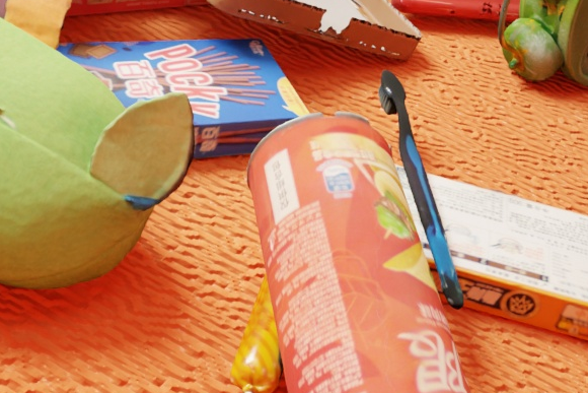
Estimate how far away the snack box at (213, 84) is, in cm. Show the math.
Endpoints: (59, 47), (308, 112)
True size ≈ 14.4 cm
Size in pixels = sqrt((308 - 59)^2 + (112 - 47)^2) = 257 px
Focal length ≈ 930 px
Depth = focal length * true size / size in pixels = 930 * 14.4 / 257 = 52.1 cm
